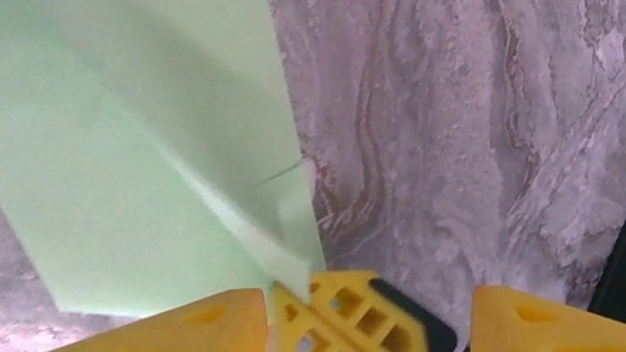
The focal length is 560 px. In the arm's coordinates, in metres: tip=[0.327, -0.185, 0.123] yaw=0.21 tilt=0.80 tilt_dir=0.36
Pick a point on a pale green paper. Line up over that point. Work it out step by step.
Pale green paper: pixel (105, 77)
Going straight down, the gripper lands at: (104, 139)
Error right in the picture: about 0.003 m
Error up in the picture: about 0.018 m
Picture right, in the arm's axes = (cos(yaw), sin(yaw)) = (cos(0.21), sin(0.21)) = (0.978, 0.208)
Picture up, in the arm's axes = (-sin(yaw), cos(yaw)) = (-0.208, 0.978)
Move = error right * picture right + error up * picture up = 0.003 * (0.978, 0.208) + 0.018 * (-0.208, 0.978) = (-0.001, 0.018) m
Goal = tip + move = (0.327, -0.185) + (-0.001, 0.018) = (0.326, -0.167) m
Distance to move = sqrt((-0.001)^2 + 0.018^2) = 0.018 m
Lined up before moving (within 0.02 m)? 0.018 < 0.02, so yes
